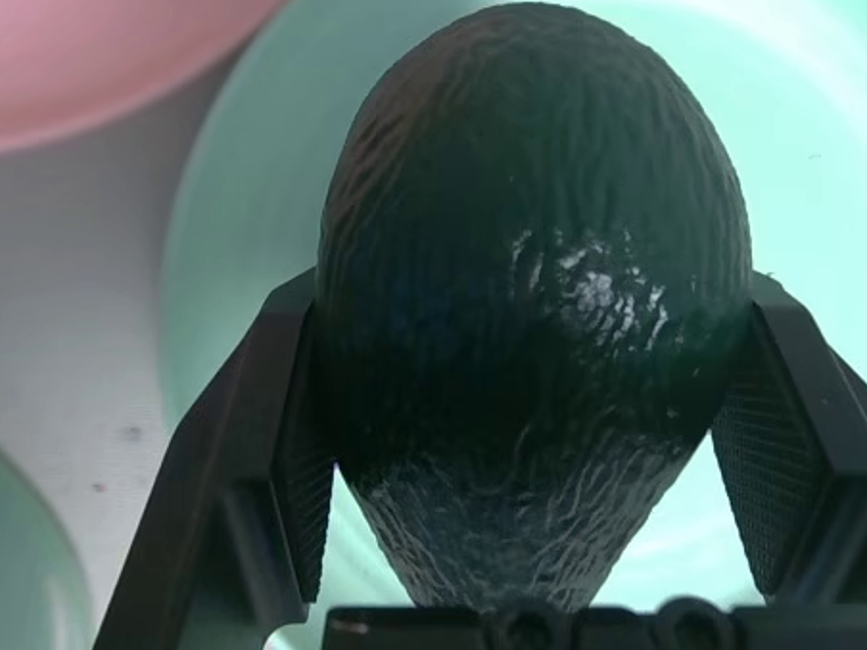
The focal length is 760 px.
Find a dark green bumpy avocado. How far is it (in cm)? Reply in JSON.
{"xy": [534, 294], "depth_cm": 8.1}
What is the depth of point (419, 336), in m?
0.08
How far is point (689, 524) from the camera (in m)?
0.18
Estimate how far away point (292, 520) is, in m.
0.08
